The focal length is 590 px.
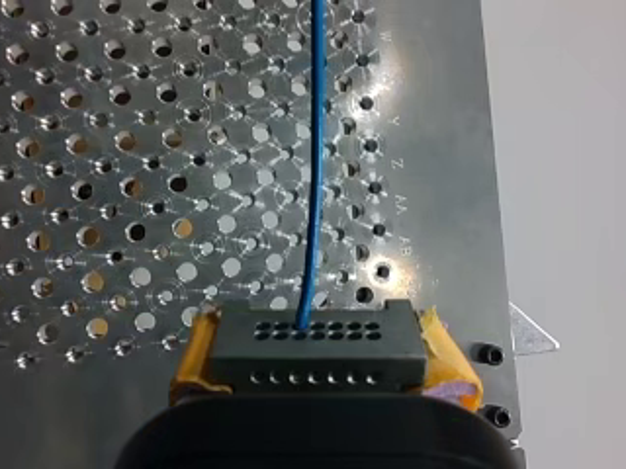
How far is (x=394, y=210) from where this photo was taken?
0.28 m

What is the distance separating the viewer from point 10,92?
0.25m

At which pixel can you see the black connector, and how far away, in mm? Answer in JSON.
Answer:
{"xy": [319, 352], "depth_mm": 109}

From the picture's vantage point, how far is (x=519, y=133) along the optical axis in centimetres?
31.7

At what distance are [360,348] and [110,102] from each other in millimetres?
193

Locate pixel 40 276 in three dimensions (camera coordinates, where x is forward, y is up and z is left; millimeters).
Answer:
(250, -18, 116)

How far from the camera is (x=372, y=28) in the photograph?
0.28 m

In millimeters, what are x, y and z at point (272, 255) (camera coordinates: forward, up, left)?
(268, -9, 18)

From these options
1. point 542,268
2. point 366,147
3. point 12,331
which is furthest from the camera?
point 542,268

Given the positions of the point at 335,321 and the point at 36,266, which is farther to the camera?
the point at 36,266

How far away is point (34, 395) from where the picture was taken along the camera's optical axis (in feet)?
0.81

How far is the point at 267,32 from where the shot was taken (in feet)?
0.89

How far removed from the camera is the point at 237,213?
0.27 m

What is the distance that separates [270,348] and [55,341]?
0.18 m

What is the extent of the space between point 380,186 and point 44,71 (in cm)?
15.6

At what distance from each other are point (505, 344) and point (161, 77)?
204 millimetres

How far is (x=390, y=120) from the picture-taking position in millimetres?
280

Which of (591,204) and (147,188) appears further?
(591,204)
